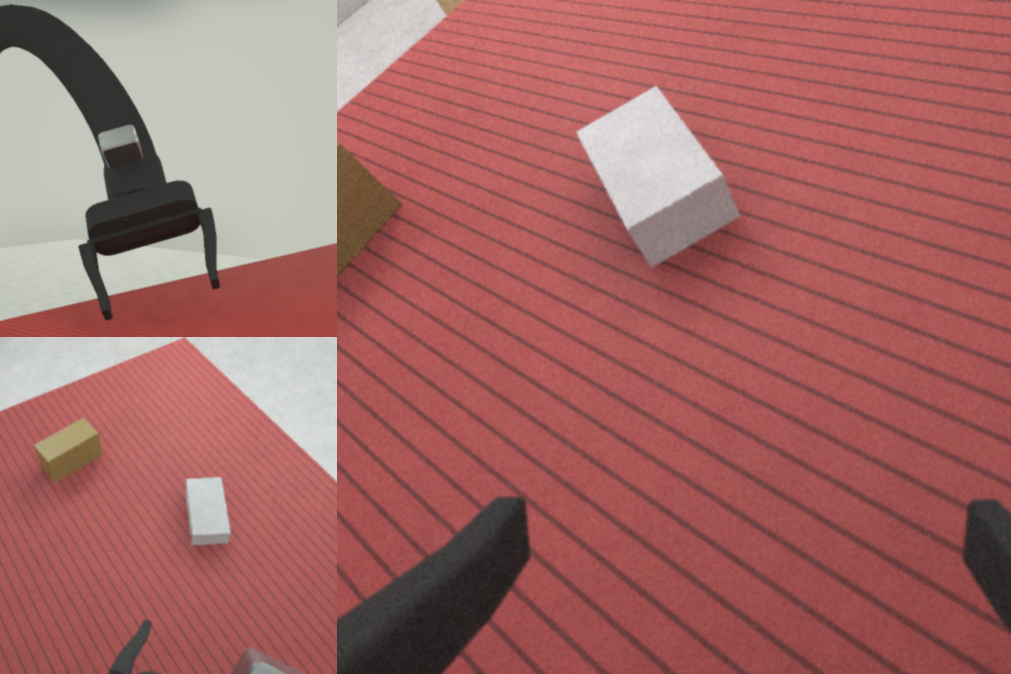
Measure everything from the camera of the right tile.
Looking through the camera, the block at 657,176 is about 243 millimetres away.
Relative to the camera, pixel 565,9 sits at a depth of 407 millimetres.
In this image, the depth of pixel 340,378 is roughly 284 millimetres.
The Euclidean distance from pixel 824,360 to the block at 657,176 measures 100 millimetres.
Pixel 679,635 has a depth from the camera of 166 millimetres.
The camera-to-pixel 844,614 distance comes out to 152 millimetres.
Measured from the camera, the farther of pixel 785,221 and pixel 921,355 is pixel 785,221.
